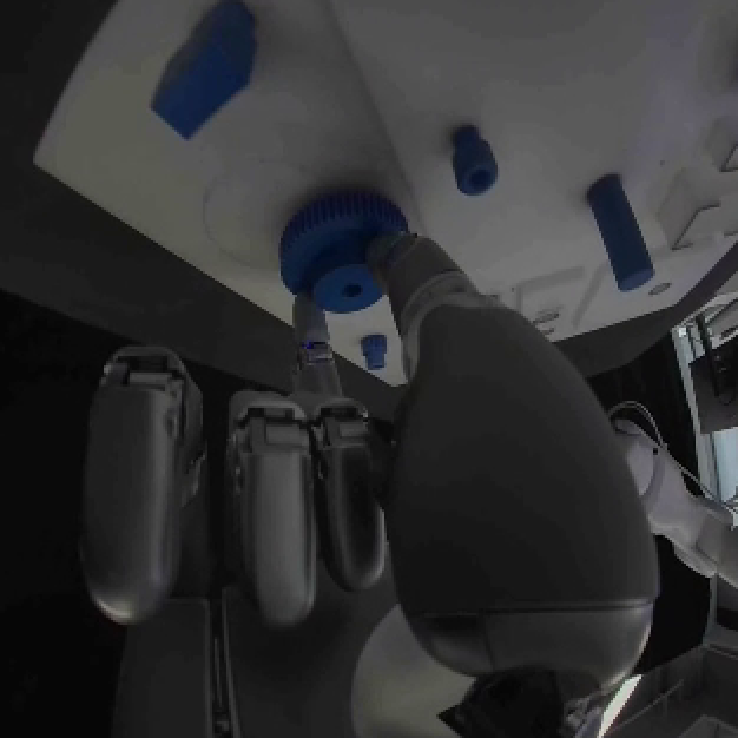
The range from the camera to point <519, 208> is 11.6 cm.
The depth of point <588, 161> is 9.2 cm.
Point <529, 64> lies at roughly 6.4 cm from the camera.
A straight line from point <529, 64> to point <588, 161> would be 4.9 cm long.
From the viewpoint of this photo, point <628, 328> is 34.6 cm away.
